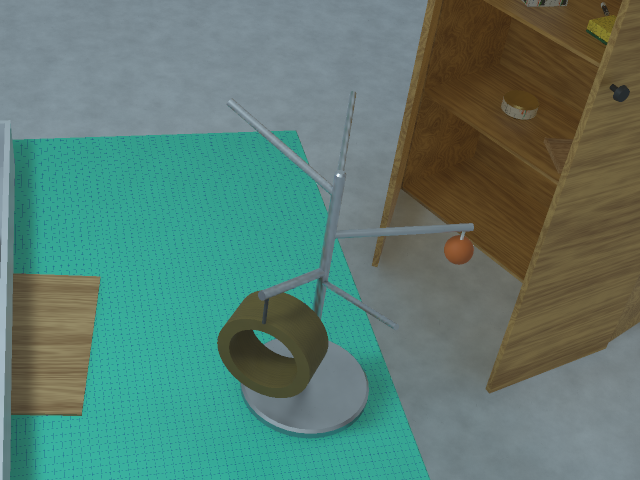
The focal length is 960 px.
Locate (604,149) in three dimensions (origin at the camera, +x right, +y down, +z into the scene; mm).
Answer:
(485, -154, 1635)

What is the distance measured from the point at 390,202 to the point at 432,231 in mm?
1171

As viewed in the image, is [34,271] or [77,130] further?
[77,130]

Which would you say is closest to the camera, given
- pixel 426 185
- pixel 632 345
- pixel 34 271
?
pixel 34 271

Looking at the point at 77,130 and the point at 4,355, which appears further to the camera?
the point at 77,130

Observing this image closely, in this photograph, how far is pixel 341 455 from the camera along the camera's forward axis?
40.16 inches

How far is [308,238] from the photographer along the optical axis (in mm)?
1288

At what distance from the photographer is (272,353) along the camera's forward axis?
1.020 meters

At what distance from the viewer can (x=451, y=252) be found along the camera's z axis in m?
0.979

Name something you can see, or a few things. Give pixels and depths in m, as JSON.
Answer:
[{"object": "ball", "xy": [458, 250], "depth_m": 0.976}]

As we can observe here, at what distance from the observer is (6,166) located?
1205mm

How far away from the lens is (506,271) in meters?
2.302

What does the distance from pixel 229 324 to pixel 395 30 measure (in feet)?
7.822

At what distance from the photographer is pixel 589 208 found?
68.13 inches

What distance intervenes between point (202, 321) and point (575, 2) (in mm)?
1336

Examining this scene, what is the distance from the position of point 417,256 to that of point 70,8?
146.6cm

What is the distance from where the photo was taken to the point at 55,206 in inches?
50.13

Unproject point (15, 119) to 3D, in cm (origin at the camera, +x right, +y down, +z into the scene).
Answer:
(-80.3, -31.8, 252.9)
